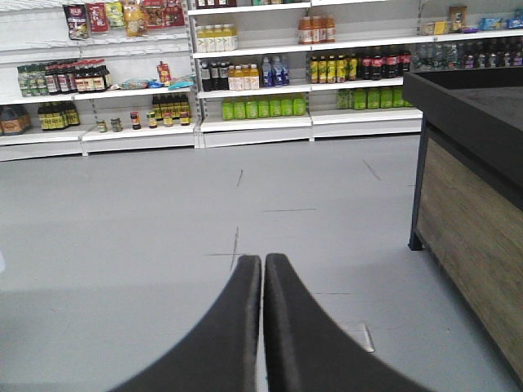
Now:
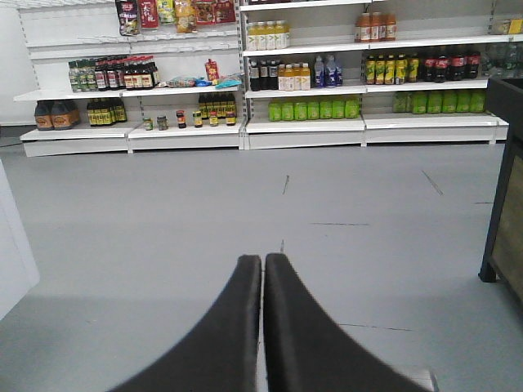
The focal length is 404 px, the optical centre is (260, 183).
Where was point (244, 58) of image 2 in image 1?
[195, 60]
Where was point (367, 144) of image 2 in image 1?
[314, 139]
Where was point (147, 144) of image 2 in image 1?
[102, 146]
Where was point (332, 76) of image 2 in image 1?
[279, 76]
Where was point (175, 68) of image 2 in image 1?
[127, 70]
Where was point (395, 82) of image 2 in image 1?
[337, 81]
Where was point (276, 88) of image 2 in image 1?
[227, 88]
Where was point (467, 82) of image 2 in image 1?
[400, 79]
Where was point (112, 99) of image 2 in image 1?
[64, 102]
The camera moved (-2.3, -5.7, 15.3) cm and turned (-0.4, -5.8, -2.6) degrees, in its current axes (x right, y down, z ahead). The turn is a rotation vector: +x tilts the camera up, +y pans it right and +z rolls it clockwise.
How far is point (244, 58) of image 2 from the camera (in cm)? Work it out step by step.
Match in image 1: (195, 60)
Lens distortion: small
Without the rotation = (195, 60) rotated by (0.4, 5.8, 2.6) degrees = (242, 56)
Shift in x = 242 − 244 = -2 px, too small to triangulate
Depth by eye ≈ 313.7 cm
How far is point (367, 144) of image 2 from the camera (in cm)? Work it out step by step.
Match in image 1: (314, 139)
Lens distortion: small
Without the rotation = (314, 139) rotated by (0.4, 5.8, 2.6) degrees = (358, 139)
Shift in x = 358 − 367 = -9 px, too small to triangulate
Depth by eye ≈ 297.9 cm
